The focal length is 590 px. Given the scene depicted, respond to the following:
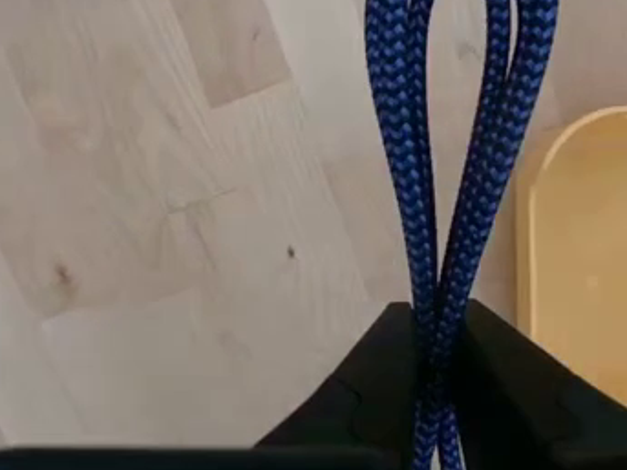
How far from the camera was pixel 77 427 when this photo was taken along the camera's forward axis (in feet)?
1.21

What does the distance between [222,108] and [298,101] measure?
0.141 ft

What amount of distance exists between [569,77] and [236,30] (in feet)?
0.63

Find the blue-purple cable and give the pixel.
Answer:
(498, 128)

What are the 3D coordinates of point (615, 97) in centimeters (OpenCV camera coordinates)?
(17.7, -8.0, 32.7)

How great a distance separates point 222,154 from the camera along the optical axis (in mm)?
337

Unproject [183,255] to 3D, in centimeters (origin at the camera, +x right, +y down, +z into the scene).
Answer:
(-7.4, 1.1, 34.8)

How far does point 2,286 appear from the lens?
0.35m

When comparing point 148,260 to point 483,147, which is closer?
point 483,147

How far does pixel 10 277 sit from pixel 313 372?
0.604ft

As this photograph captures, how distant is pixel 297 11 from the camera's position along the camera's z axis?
1.056 feet

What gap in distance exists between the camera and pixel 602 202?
338 mm

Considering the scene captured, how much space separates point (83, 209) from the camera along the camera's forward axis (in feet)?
1.13

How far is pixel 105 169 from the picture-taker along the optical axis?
0.34 metres

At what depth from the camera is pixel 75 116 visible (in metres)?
0.33

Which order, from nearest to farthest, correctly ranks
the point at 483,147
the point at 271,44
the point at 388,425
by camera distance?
1. the point at 388,425
2. the point at 483,147
3. the point at 271,44

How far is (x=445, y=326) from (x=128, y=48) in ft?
0.95

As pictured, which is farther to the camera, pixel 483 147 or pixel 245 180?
pixel 245 180
